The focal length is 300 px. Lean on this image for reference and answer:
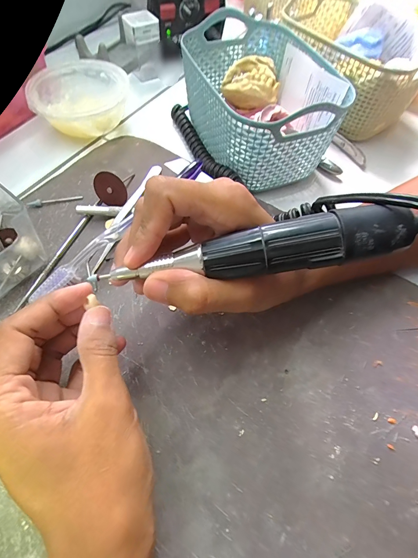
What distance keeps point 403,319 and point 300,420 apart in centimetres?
12.0

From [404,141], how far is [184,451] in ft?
1.328

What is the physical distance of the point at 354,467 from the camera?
19.0cm

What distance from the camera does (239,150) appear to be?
259 millimetres

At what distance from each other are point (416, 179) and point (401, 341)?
138 millimetres

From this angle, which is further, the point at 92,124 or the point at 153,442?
the point at 92,124

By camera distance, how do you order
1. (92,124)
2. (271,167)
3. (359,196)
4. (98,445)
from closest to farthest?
(98,445)
(359,196)
(271,167)
(92,124)

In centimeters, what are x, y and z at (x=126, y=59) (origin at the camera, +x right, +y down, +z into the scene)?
(-11.3, -29.9, 41.2)

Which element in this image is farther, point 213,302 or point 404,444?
point 404,444

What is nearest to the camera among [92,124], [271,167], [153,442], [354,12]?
[153,442]

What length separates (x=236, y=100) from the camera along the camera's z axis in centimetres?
32.6

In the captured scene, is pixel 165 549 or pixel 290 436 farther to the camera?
pixel 290 436

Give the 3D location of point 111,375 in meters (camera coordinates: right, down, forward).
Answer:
(-0.049, 0.048, 0.152)

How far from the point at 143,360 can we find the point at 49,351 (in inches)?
2.40

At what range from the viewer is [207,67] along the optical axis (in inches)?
13.08

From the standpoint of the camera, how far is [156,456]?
7.38 inches

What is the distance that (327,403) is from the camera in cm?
20.8

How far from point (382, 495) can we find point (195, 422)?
4.78 inches

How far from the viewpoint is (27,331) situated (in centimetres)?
15.4

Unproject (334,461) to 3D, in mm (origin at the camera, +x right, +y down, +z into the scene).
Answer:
(79, 115, 191)

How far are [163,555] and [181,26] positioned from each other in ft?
1.740

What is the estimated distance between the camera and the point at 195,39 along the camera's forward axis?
30.3cm

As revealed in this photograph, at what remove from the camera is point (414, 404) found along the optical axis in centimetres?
21.1
